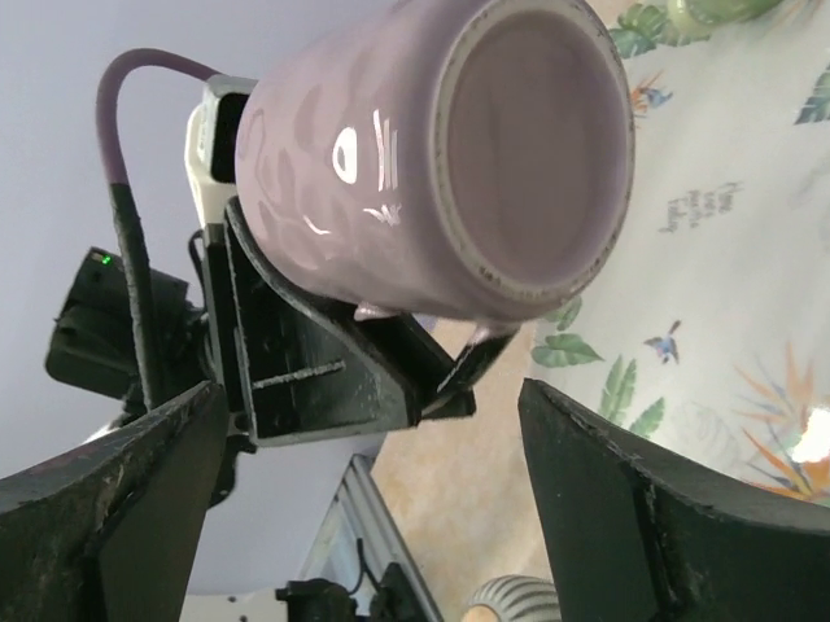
With respect to the fingers, the mug located at (435, 139) is located on the right.
